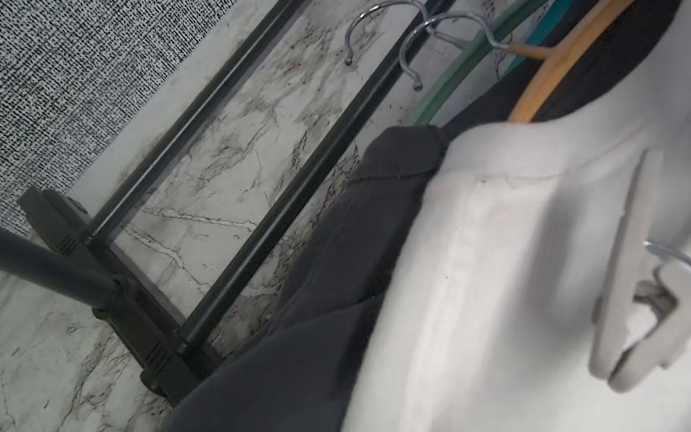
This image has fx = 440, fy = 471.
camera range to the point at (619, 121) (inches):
6
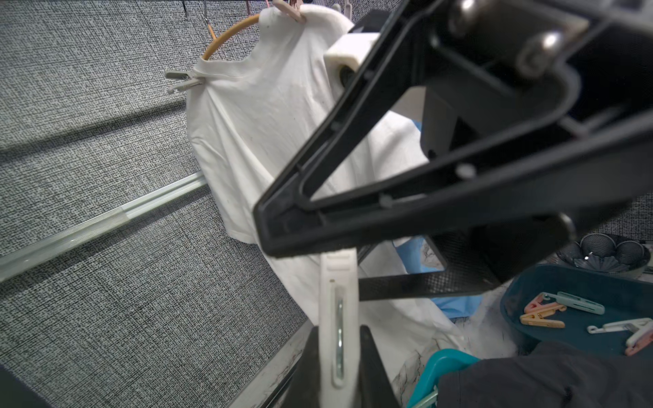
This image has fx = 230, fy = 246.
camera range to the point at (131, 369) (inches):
19
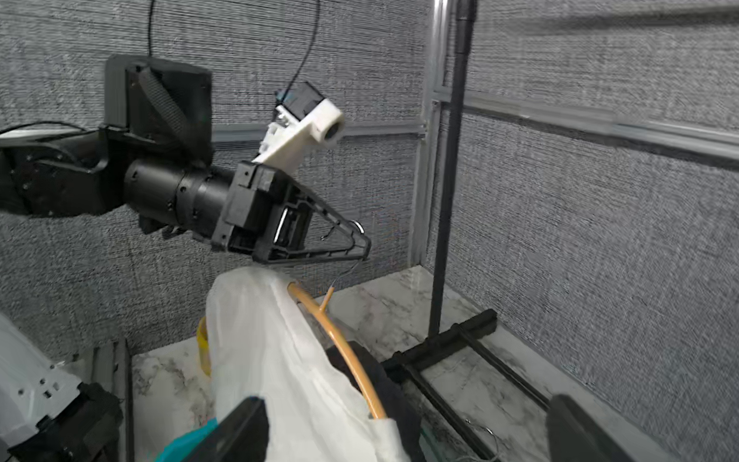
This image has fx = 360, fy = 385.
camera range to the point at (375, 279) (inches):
41
